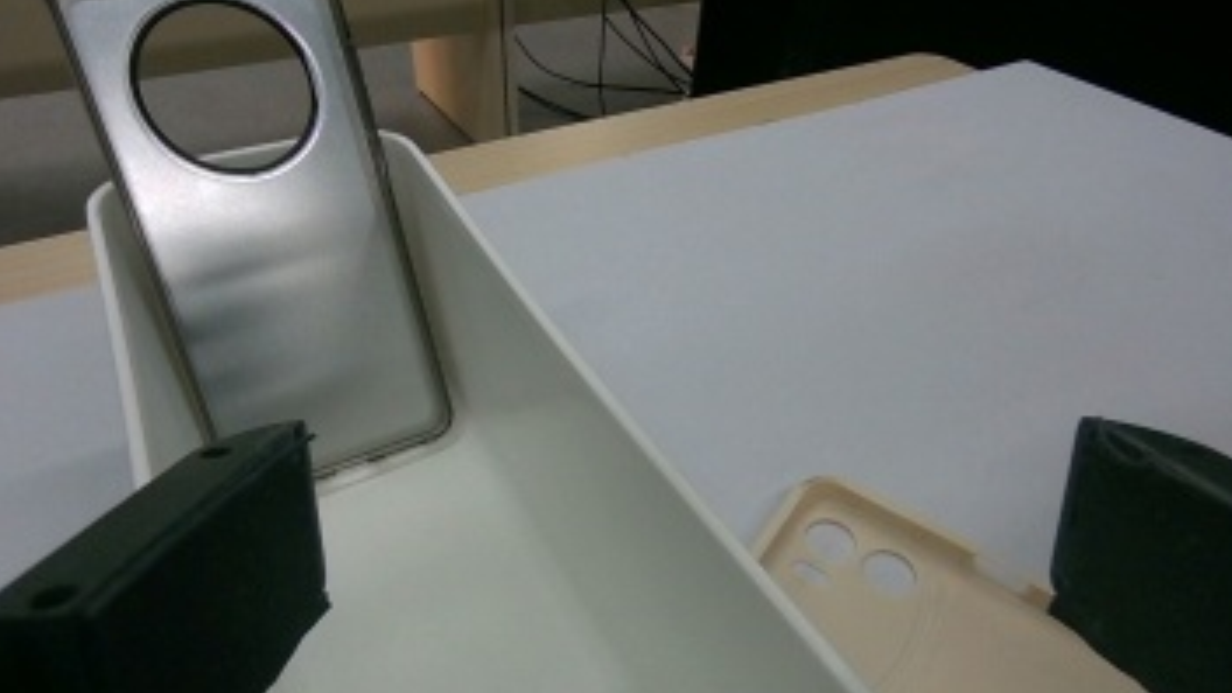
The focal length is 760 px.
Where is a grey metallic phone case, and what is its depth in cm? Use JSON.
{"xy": [274, 239], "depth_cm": 24.7}
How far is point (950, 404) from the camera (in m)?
0.314
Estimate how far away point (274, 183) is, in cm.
24.5
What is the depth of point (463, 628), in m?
0.228
